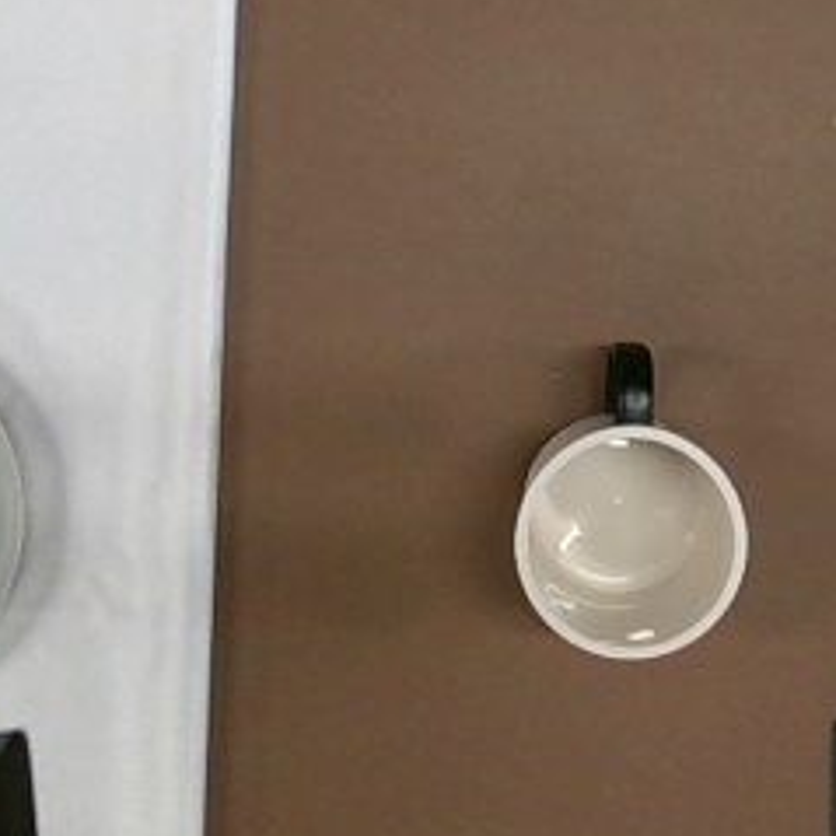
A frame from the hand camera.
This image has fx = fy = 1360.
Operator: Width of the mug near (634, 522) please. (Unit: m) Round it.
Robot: 0.10 m.
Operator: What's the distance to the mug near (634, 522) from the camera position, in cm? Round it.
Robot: 63 cm.
